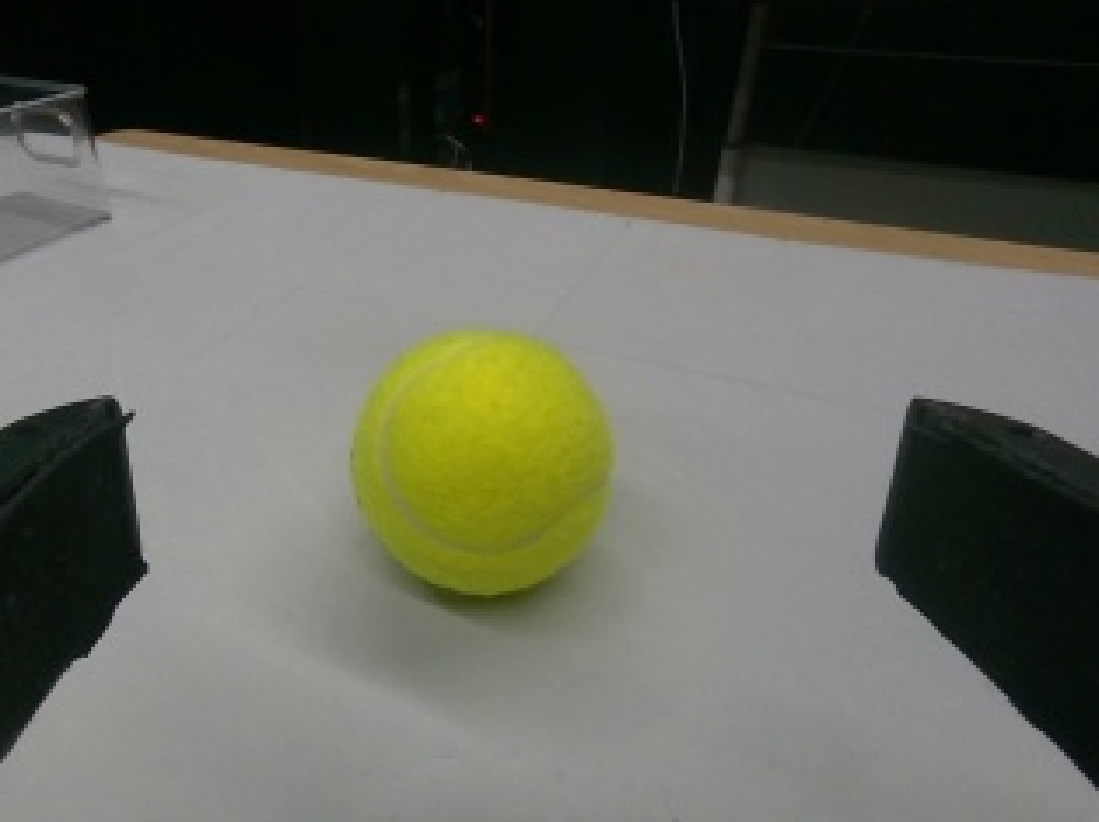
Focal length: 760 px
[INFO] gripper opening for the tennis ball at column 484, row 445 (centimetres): 6.2
